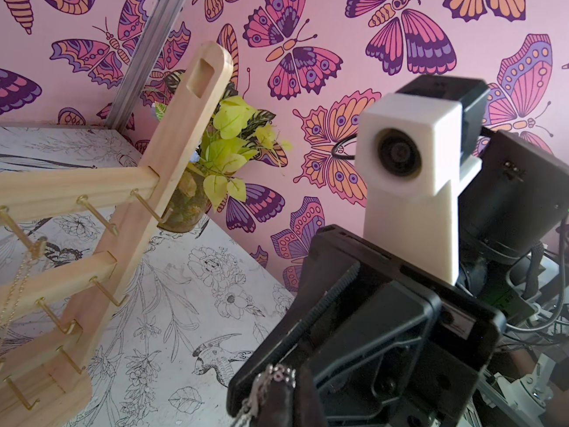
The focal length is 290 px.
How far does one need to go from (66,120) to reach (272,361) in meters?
0.79

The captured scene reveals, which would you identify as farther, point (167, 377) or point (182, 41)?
point (182, 41)

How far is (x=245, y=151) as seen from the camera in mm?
620

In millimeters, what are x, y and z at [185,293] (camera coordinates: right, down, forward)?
(-176, 134, 534)

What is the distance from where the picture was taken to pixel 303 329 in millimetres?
137

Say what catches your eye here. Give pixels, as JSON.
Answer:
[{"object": "necklace", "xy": [263, 386]}]

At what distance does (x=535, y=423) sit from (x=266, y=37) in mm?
1398

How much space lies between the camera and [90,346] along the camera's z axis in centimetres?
29.5

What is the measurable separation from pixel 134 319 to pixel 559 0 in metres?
0.87

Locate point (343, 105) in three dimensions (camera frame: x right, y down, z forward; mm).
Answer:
(130, -221, 644)

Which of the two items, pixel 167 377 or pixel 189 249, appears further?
pixel 189 249

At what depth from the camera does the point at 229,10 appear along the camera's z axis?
67.5 centimetres

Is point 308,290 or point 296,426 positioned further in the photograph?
point 308,290

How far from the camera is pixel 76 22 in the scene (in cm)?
58.6

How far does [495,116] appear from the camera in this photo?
573mm

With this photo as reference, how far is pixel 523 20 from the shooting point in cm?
53.0

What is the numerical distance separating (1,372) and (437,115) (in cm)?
34.4

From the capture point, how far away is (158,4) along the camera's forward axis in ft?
2.27
